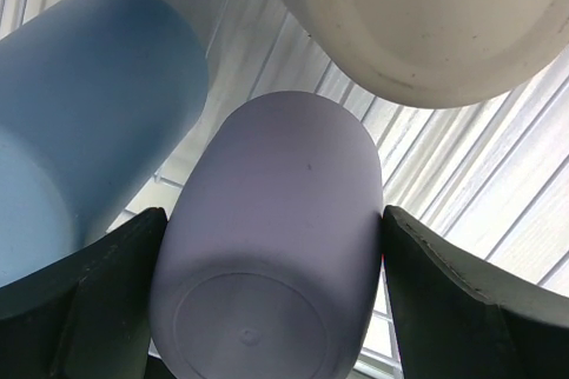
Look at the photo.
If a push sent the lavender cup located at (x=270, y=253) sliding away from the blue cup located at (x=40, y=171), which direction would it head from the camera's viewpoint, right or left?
right

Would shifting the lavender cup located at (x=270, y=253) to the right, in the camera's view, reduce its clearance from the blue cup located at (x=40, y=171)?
no

